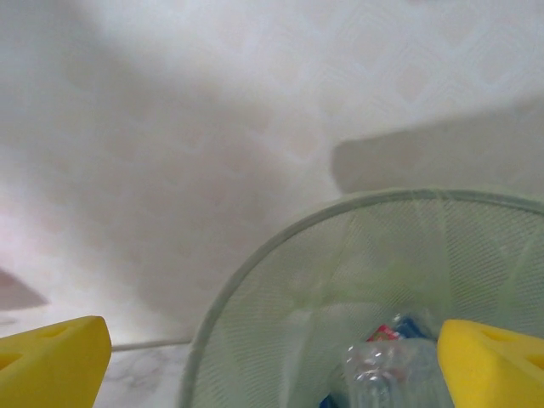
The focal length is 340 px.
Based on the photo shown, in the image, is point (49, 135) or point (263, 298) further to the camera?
point (49, 135)

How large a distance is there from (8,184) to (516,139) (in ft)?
1.590

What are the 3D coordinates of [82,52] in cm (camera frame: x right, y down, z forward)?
(-14.1, -11.5, 24.7)

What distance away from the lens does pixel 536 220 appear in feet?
0.682

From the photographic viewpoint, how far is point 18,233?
1.224 feet

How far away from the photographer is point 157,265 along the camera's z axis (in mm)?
410

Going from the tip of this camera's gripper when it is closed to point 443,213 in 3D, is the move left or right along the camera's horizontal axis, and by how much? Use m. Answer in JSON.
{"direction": "right", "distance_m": 0.123}

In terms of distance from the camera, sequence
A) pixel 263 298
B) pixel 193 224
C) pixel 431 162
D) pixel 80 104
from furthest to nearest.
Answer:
pixel 193 224 > pixel 431 162 > pixel 80 104 > pixel 263 298

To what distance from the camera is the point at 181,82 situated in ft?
0.862

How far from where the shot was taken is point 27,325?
0.505 metres

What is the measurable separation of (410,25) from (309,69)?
3.04 inches

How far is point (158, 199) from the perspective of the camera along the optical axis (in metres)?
0.341

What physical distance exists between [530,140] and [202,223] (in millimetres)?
326

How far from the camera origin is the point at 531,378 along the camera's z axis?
0.063 metres

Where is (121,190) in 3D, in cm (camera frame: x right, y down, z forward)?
(-15.0, -1.6, 33.3)

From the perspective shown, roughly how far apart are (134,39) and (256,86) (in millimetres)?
94

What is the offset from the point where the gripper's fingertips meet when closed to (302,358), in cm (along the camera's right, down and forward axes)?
(2.6, 9.5, 19.5)

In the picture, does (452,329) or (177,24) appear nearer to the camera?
(452,329)

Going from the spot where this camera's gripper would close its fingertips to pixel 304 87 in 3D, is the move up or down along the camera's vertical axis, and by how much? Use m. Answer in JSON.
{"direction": "up", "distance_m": 0.131}

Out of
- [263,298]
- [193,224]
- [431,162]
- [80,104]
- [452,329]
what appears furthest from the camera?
[193,224]

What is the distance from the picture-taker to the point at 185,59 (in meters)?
0.251

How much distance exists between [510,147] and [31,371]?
370mm

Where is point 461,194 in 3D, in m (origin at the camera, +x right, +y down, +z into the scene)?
(0.131, -0.009, 0.230)

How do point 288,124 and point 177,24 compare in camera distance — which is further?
point 288,124

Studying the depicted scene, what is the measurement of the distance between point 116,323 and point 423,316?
0.426m

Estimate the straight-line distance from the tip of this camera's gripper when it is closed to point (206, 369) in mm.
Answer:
111

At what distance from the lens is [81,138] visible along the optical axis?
29.5cm
